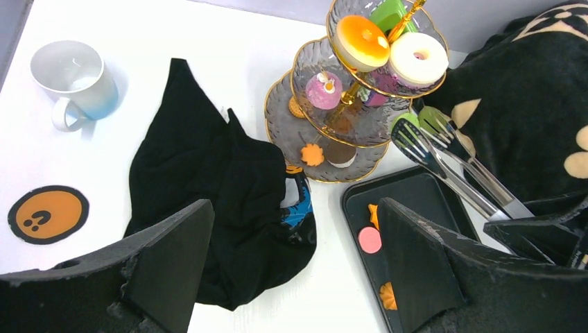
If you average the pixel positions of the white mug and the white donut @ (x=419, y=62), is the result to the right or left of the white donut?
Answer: left
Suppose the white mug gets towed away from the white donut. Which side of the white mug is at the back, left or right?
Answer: right
